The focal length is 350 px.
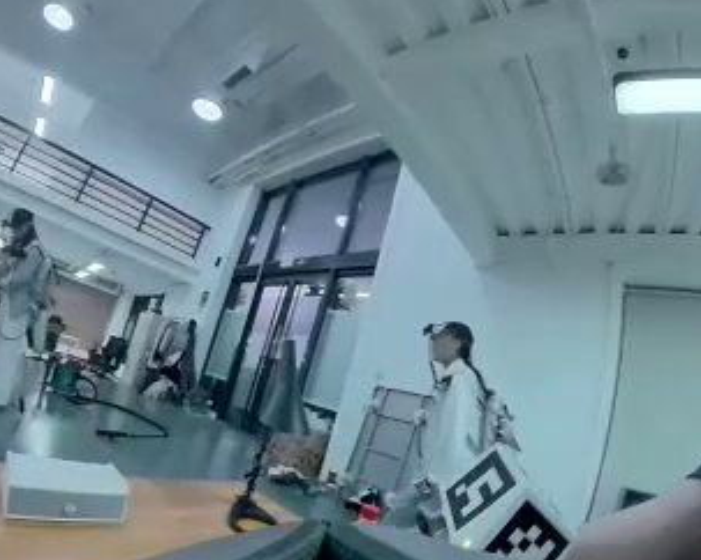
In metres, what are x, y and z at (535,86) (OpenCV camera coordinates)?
(0.981, -1.060, 1.725)

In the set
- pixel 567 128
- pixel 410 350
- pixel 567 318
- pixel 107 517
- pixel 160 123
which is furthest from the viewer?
pixel 160 123

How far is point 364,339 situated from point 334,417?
989 mm

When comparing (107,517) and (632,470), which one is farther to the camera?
(632,470)

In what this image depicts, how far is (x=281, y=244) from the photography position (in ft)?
18.159

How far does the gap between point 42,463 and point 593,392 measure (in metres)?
3.064

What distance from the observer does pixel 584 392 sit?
229.1 centimetres

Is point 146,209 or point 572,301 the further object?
point 146,209

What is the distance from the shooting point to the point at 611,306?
2449mm

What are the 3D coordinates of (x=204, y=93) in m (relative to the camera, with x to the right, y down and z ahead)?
(-2.067, -2.827, 4.790)

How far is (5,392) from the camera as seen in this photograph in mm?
1824

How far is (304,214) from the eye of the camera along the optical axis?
18.088 ft

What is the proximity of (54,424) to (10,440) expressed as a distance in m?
0.651

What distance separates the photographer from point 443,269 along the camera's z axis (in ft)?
11.215

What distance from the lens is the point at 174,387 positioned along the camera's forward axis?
4.672 m

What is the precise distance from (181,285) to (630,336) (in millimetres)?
6347

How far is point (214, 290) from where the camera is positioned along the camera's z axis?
5492 millimetres

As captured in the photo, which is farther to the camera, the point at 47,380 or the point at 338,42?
the point at 47,380

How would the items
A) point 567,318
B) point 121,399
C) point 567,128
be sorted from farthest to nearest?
1. point 121,399
2. point 567,318
3. point 567,128

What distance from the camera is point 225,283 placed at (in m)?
5.659

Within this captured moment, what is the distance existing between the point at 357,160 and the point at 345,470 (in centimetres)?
427.6

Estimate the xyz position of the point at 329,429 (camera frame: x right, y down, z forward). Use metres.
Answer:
(-0.218, 1.644, 3.604)

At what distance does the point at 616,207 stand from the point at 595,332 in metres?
0.952
